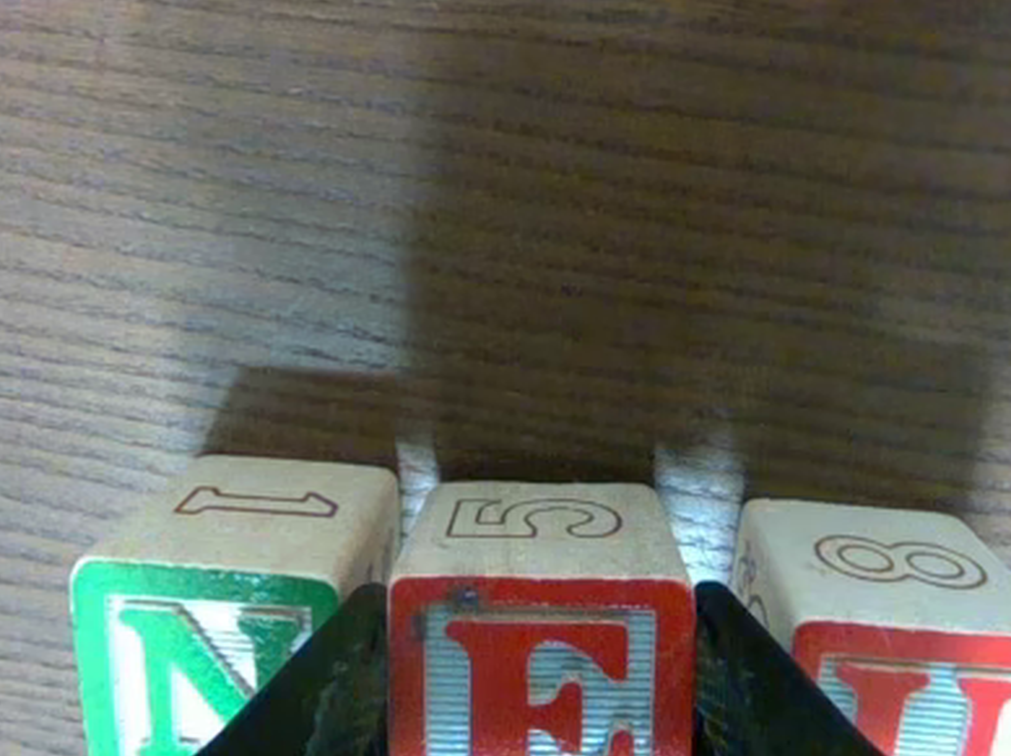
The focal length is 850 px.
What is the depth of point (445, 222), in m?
0.109
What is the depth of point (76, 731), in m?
0.131
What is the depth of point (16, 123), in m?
0.109
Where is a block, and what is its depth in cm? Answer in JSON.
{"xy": [211, 585], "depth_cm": 9.0}
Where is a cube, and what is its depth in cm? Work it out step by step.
Location: (539, 596)
Edges: (391, 642), (692, 642)
Span in the image = 692 − 391 = 301 px
Actual span ≈ 3.0 cm
Distance = focal length × actual span / span in the image = 850 × 3.0 / 301 = 8.5 cm
